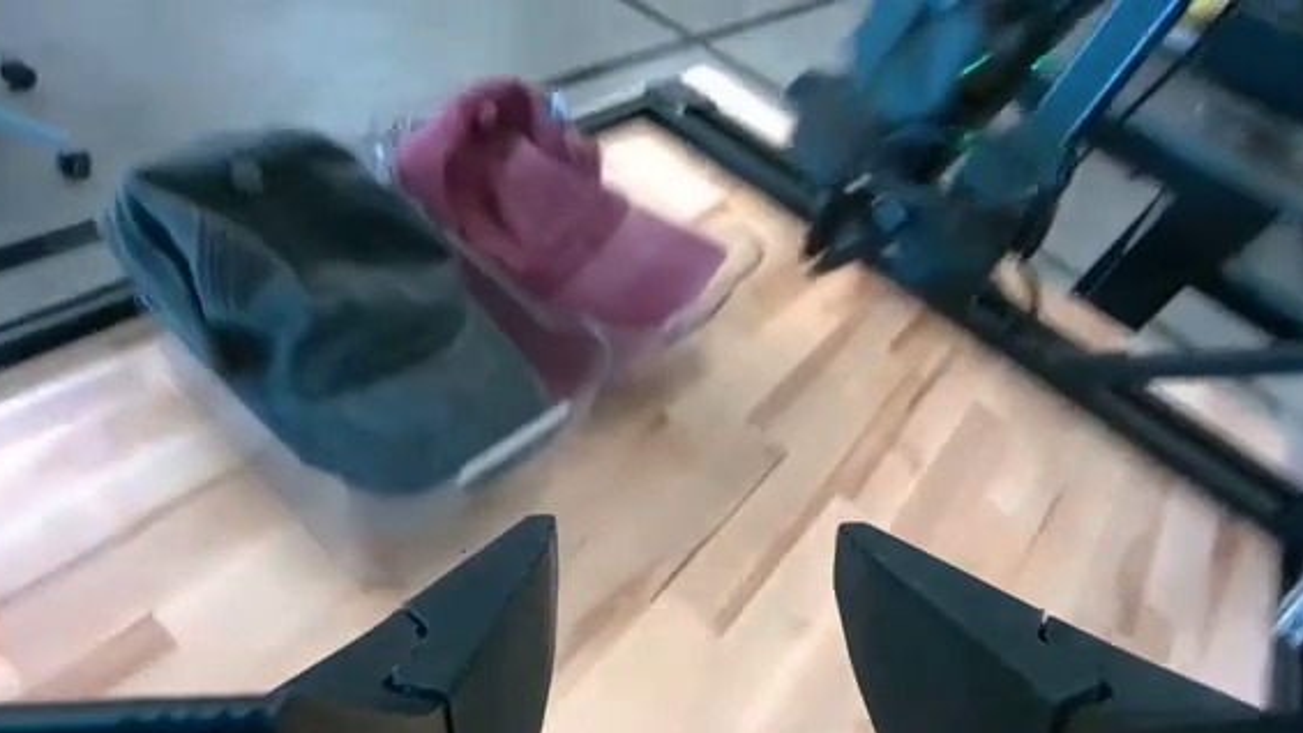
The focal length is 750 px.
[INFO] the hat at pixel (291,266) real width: 0.138 m
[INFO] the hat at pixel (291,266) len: 0.202 m
